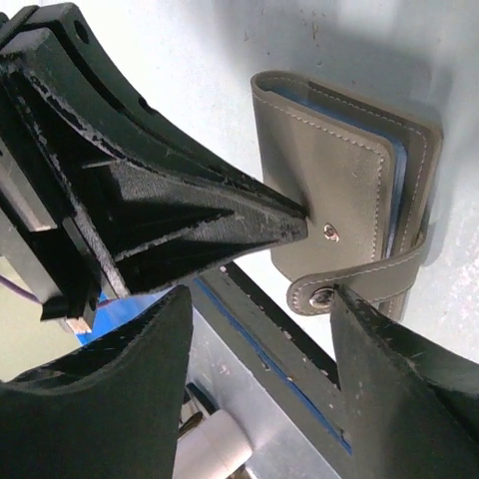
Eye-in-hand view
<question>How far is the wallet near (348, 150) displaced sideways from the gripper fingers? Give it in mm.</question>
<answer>30 millimetres to the right</answer>
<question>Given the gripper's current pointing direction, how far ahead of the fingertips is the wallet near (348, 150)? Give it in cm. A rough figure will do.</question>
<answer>4 centimetres</answer>
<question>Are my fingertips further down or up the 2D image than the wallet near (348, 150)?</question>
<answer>down</answer>
